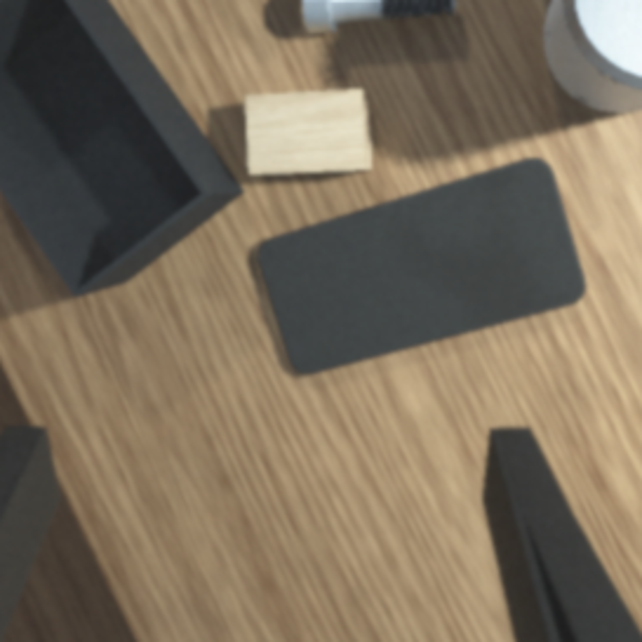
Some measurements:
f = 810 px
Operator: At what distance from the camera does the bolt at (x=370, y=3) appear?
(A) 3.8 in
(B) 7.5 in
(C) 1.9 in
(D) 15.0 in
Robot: (D)
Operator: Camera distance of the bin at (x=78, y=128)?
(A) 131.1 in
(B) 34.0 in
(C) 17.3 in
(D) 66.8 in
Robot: (C)
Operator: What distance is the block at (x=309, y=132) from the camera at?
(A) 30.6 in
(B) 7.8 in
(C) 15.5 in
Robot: (C)
